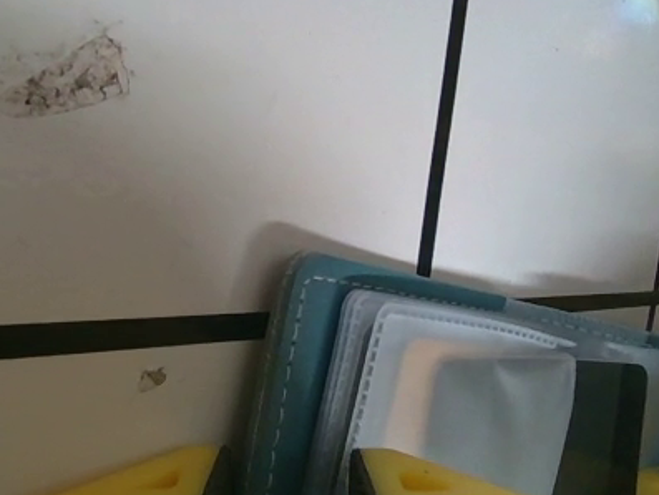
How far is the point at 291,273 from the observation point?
9.2 cm

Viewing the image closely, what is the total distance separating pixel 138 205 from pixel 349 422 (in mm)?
44

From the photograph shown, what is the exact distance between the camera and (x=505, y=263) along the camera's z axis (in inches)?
5.28

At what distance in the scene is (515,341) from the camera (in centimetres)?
12.3

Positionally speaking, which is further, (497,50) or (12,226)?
(497,50)

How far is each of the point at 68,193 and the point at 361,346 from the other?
4.6 centimetres

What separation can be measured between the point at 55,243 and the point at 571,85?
4.38 inches

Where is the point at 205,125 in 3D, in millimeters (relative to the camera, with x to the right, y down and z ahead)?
(-16, -16, 83)

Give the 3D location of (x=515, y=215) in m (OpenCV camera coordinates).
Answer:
(0.037, -0.006, 0.134)

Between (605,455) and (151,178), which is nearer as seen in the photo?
(151,178)

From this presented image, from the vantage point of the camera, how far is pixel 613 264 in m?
0.166

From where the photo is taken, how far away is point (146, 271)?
0.081 metres

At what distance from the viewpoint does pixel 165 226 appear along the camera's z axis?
8.2cm

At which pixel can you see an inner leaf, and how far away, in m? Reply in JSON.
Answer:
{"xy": [485, 382], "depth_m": 0.120}

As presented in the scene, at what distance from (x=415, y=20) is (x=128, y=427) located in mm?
75

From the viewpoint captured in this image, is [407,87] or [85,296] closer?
[85,296]

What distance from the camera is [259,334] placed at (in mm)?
95

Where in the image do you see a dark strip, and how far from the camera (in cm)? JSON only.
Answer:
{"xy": [610, 434], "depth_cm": 14.8}

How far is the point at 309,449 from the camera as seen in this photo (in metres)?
0.094
